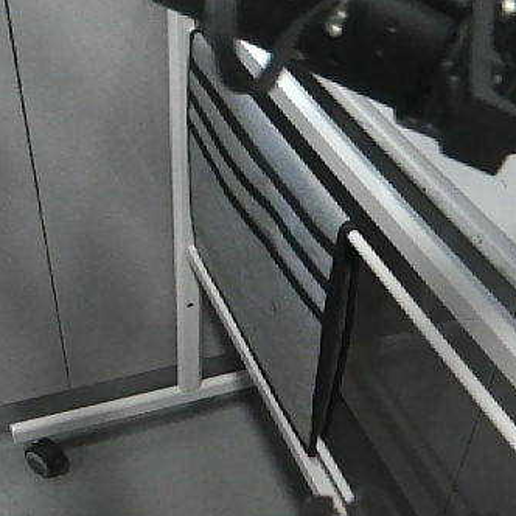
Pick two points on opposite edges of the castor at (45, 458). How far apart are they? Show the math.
True size ≈ 7.1 cm
Edge pixels: (30, 443), (62, 475)
Size in pixels = √((62 - 30)² + (475 - 443)²) = 45 px
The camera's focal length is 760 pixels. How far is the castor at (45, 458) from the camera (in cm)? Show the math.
Depth = focal length × true size / size in pixels = 760 × 7.1 / 45 = 119.9 cm
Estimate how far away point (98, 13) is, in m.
0.861
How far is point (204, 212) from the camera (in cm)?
95.3
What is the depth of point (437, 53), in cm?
25.5
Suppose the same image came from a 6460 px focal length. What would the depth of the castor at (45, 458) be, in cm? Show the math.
Depth = focal length × true size / size in pixels = 6460 × 7.1 / 45 = 1019.2 cm
